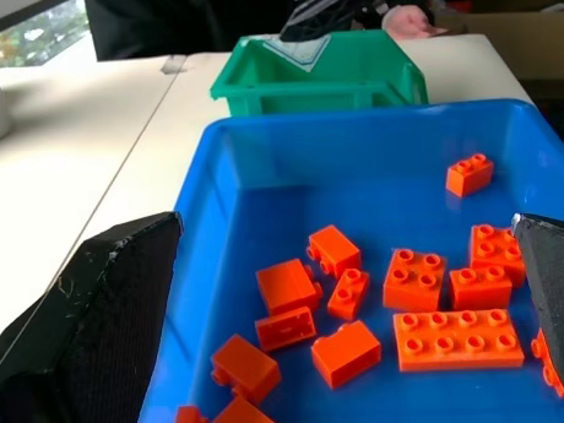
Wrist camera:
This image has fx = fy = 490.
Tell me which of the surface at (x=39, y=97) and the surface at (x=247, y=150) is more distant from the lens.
The surface at (x=39, y=97).
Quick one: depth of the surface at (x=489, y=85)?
Around 48.6 cm.
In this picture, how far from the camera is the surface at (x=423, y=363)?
Around 23.3 cm.
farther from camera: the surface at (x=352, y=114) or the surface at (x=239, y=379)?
The surface at (x=352, y=114).
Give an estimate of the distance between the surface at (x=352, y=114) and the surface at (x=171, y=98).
Around 27.6 cm.
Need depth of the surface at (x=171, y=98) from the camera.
Around 54.6 cm.
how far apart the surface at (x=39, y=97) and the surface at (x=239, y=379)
Around 49.9 cm.
